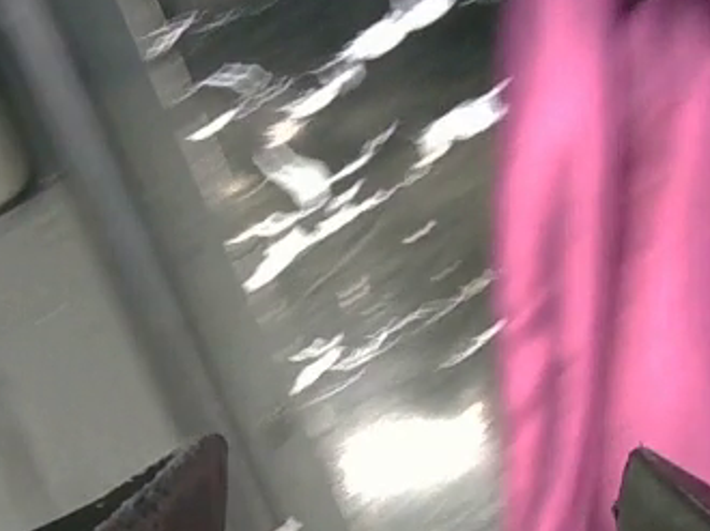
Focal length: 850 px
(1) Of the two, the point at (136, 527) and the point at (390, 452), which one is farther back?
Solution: I'd go with the point at (390, 452).
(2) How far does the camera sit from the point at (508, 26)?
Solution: It's 240 millimeters away.
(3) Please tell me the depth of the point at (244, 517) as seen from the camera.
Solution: Close to 268 millimeters.
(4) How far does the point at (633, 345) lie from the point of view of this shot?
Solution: Its depth is about 218 millimeters.
